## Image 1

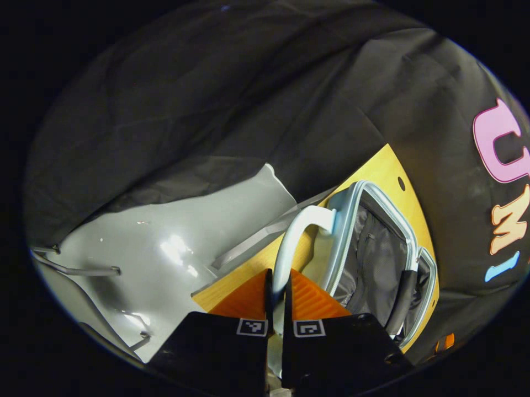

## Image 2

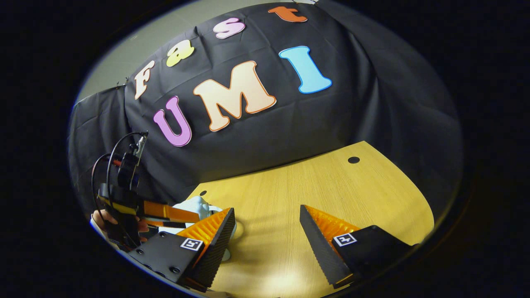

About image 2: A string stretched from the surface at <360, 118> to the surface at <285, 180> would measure 55.4 cm.
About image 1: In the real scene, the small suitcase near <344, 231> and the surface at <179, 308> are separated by 85.9 cm, point to point.
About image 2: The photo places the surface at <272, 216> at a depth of 42.2 cm.
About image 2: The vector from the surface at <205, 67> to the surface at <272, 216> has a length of 87.7 cm.
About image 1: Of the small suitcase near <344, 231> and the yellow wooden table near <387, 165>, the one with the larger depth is the yellow wooden table.
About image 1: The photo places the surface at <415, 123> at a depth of 38.5 cm.
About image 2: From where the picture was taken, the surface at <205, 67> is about 52.3 cm away.
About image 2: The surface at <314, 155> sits 67.0 cm from the camera.
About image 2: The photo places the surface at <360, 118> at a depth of 54.8 cm.
